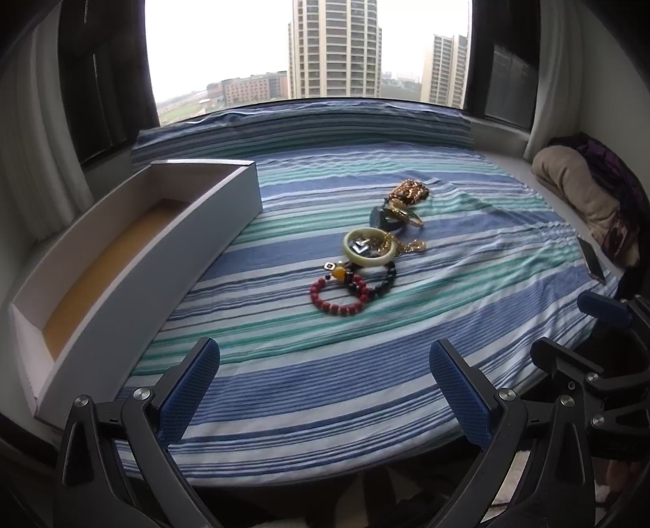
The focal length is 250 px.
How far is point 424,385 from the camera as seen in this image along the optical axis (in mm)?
230

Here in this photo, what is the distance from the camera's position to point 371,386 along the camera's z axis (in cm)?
23.4

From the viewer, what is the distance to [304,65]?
0.65 metres

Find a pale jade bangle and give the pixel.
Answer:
[369, 247]

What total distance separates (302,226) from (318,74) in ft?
2.18

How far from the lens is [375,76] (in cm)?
71.6

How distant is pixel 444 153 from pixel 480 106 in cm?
49.1

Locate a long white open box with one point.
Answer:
(134, 252)

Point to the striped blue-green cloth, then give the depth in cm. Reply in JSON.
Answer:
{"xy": [365, 385], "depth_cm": 23.4}

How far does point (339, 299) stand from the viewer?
0.31m

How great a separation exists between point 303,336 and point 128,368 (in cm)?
23.1

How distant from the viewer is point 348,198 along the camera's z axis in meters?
0.48

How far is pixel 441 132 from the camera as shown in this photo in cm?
73.3

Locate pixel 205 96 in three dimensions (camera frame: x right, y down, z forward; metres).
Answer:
(-0.405, -0.594, 0.643)

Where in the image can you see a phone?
[591, 260]

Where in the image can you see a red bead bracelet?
(338, 295)

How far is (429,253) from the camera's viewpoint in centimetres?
37.0

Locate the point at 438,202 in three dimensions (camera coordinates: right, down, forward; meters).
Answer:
(0.245, -0.140, 0.478)

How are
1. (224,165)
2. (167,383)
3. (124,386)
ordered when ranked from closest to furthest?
(167,383) → (124,386) → (224,165)

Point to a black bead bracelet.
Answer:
(387, 281)

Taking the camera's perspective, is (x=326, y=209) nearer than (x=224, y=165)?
No

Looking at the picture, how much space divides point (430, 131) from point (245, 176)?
2.292 ft

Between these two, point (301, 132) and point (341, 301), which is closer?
point (341, 301)
